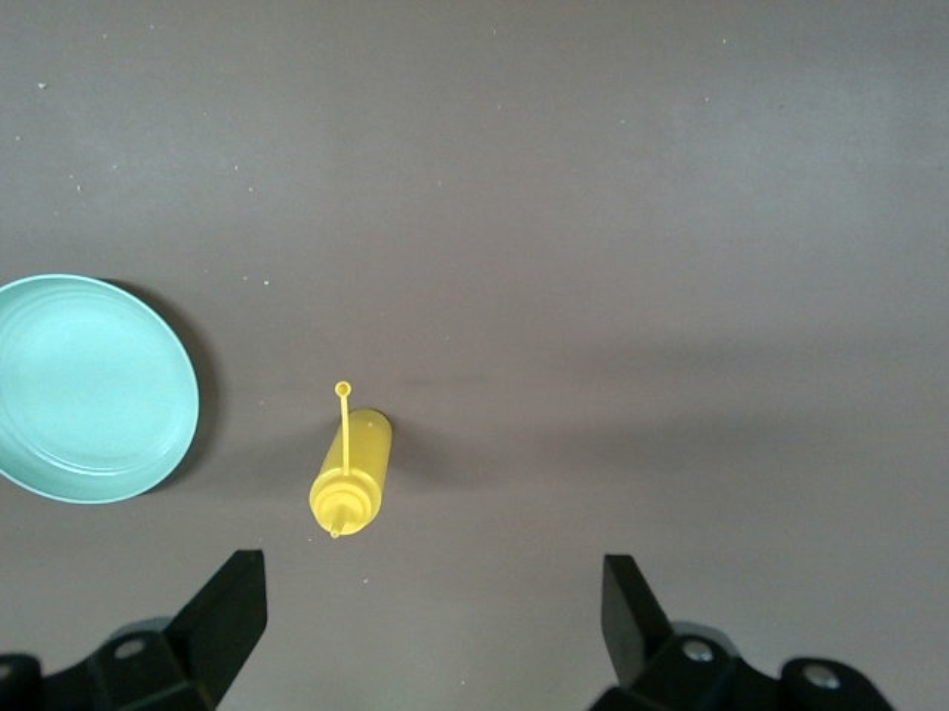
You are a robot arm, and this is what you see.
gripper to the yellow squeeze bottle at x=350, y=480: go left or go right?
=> Left
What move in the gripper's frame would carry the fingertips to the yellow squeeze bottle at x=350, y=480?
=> 0.071 m left, 0.045 m down, 0.209 m forward
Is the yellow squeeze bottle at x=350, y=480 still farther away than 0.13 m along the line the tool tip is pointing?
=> Yes
